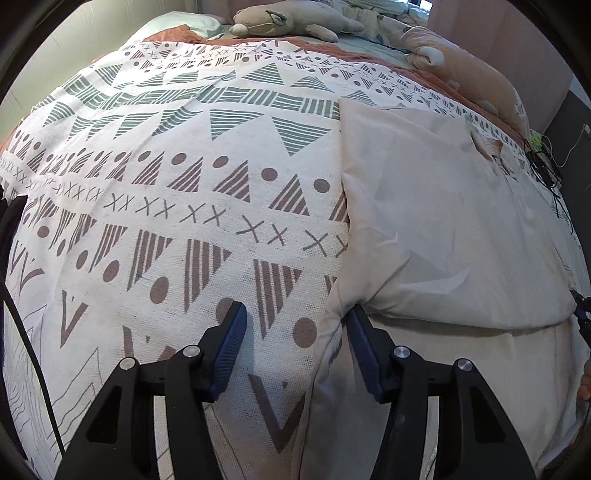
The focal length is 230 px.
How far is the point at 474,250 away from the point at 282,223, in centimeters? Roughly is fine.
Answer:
17 centimeters
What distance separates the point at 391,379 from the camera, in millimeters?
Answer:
66 millimeters
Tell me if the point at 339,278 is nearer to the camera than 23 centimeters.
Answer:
Yes
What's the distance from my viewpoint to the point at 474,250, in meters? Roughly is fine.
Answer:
0.15 meters
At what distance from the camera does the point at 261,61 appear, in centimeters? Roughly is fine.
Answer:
31 centimeters
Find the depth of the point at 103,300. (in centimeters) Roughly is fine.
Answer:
10 centimeters
